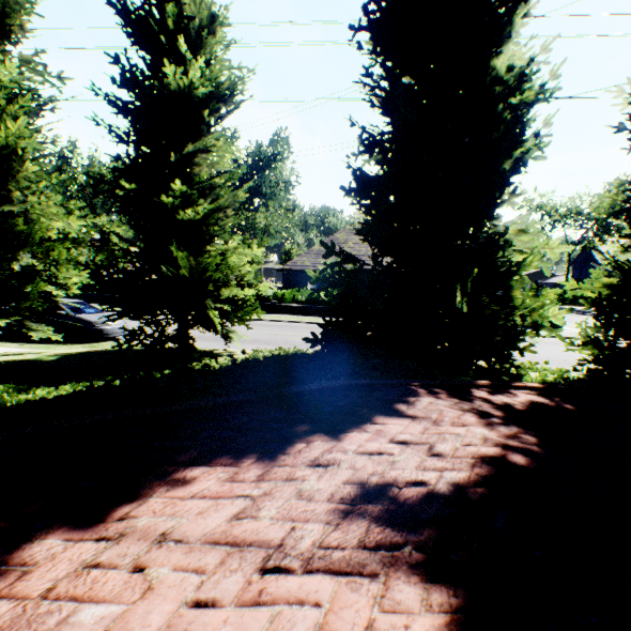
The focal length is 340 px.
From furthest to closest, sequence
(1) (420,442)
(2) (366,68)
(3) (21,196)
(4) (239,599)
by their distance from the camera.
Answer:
(3) (21,196) → (2) (366,68) → (1) (420,442) → (4) (239,599)

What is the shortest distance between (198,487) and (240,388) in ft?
5.59

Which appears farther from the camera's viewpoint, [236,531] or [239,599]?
[236,531]

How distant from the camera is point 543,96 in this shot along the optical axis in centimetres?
619

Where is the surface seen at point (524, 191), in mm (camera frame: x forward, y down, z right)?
(5965, -2162, 3674)

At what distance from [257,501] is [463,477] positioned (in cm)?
151

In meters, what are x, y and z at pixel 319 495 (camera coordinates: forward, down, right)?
(2.25, 1.19, 0.03)

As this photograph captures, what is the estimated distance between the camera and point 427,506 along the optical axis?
218 cm

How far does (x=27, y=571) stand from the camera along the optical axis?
1622mm

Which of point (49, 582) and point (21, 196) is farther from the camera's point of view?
point (21, 196)

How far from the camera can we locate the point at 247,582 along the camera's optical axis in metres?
1.60

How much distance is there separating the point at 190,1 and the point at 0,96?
464 cm

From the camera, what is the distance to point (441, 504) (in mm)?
2210

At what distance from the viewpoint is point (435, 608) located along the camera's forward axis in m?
1.51

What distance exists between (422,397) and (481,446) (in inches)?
48.3

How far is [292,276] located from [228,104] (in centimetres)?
2039

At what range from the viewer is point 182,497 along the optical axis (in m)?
2.18

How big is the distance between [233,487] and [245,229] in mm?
81933

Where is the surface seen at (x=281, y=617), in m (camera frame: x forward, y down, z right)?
(1.44, 1.28, -0.14)

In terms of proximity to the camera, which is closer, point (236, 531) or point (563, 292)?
point (236, 531)

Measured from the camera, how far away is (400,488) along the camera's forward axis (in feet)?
7.76

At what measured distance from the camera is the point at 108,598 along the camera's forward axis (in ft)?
4.93

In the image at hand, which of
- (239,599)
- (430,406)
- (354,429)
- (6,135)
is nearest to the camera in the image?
(239,599)
